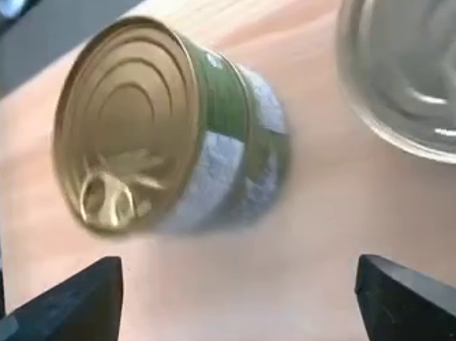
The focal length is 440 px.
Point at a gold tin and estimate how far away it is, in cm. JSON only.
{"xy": [154, 130], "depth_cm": 15.9}
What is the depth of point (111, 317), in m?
0.09
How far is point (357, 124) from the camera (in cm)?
17.9
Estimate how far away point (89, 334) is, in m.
0.08
